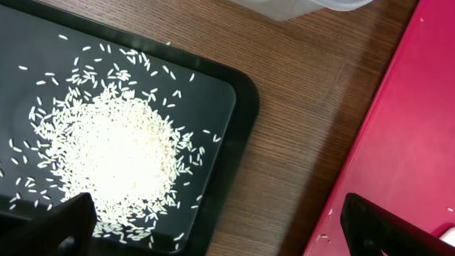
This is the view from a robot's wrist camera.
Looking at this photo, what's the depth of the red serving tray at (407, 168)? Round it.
Approximately 24 centimetres

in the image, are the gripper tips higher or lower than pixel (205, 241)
Higher

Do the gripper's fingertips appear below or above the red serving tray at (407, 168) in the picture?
Below

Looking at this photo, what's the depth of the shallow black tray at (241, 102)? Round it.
Approximately 21 centimetres

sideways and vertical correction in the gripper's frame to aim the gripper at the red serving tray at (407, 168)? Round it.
Right: 18 centimetres, down: 8 centimetres

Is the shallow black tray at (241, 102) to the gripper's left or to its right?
Right

